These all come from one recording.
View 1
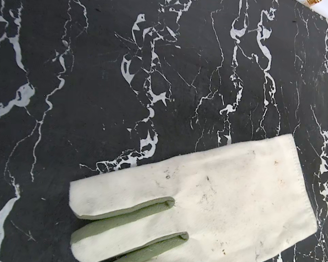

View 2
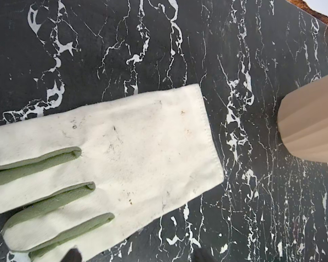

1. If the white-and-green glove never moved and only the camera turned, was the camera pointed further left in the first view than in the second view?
yes
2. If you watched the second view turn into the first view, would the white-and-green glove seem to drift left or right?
right
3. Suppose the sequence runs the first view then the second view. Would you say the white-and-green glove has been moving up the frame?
yes
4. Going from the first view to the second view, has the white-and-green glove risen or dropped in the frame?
risen
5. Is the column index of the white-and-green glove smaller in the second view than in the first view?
yes
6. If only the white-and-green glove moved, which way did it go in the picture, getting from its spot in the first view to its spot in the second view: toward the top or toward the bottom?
toward the top
